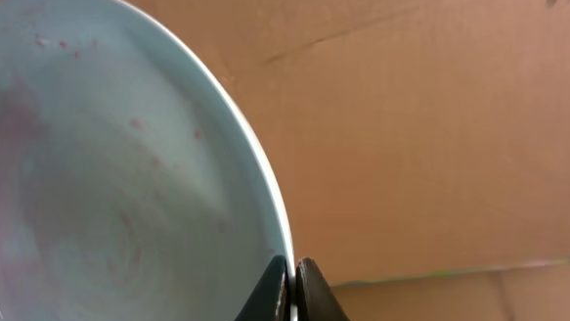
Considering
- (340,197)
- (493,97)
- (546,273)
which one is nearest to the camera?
(493,97)

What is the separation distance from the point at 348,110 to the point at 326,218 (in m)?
0.285

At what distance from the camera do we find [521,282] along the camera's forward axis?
0.710 metres

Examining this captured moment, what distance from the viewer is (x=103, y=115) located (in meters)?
0.122

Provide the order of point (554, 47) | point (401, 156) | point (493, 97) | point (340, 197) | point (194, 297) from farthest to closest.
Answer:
point (340, 197), point (401, 156), point (493, 97), point (554, 47), point (194, 297)

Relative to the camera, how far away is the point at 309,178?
58.1 cm

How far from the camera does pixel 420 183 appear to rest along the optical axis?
1.894 ft

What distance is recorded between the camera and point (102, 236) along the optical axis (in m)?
0.130

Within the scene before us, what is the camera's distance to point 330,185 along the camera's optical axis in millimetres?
592

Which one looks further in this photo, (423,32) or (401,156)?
(401,156)

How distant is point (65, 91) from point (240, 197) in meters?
0.087

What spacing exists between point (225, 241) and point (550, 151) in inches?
23.36

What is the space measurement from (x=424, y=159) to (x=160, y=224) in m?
0.500

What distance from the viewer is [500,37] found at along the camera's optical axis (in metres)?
0.370

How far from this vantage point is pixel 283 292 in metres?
0.073

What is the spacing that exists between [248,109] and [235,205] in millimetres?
379

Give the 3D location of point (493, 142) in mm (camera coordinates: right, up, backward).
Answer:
(330, 29, -491)

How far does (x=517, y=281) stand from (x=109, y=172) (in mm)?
887

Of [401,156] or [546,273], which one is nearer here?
[401,156]

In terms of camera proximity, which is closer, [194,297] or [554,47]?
[194,297]

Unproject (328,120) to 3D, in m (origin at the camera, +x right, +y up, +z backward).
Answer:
(0.066, 0.060, -0.482)

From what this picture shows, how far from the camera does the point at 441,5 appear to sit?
351 millimetres

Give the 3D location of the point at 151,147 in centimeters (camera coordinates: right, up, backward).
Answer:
(-4.8, 0.5, -11.5)
